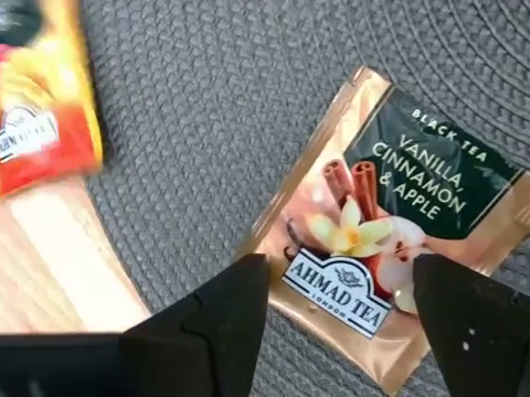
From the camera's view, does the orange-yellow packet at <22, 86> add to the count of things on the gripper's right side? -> no
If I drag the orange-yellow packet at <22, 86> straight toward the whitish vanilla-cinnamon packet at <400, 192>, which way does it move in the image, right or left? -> right
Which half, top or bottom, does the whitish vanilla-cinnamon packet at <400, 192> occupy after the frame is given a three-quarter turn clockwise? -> top
